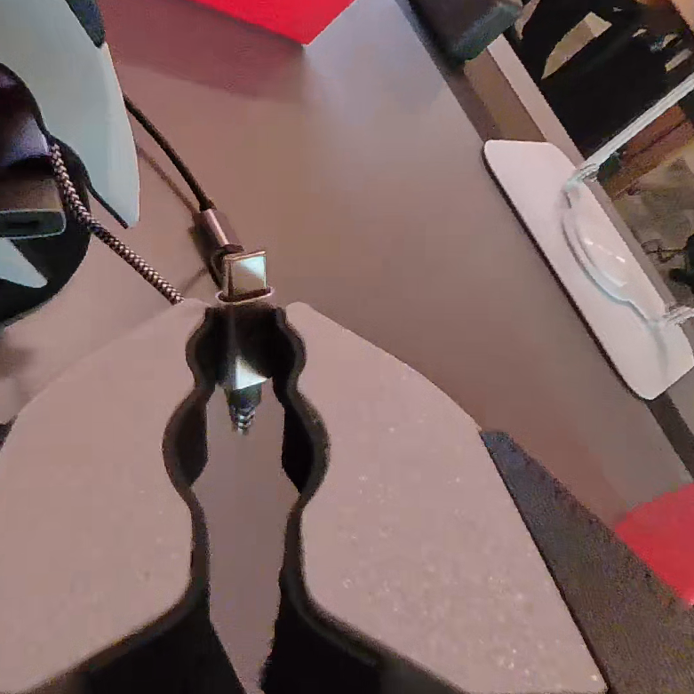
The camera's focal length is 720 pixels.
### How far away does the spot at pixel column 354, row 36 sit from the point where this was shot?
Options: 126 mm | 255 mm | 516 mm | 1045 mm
516 mm

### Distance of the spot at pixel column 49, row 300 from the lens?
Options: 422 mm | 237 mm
237 mm

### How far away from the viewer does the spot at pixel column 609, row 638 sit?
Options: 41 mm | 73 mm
73 mm

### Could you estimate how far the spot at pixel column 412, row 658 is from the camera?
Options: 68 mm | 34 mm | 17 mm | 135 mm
68 mm

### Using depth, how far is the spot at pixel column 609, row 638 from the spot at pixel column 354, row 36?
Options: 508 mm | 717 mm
508 mm

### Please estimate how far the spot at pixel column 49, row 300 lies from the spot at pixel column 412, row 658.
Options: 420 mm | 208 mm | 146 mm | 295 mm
208 mm

